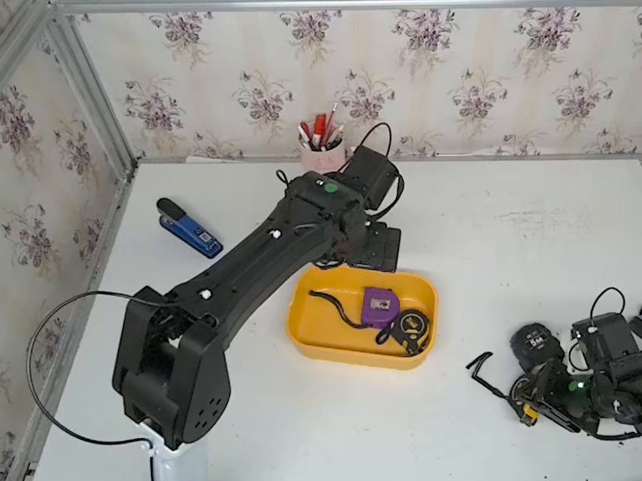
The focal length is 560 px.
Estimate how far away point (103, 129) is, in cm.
116.0
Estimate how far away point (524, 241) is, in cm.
109.7
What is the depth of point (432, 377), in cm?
92.0
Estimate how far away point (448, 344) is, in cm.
95.8
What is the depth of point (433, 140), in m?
1.244
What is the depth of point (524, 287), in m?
1.037
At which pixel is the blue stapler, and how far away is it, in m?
(177, 222), 1.077 m
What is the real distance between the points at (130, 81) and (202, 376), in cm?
82.5
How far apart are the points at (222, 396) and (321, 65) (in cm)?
73.8
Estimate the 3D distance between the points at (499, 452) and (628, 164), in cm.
72.9
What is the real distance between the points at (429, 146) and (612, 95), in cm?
39.3
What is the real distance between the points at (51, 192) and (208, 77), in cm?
35.7
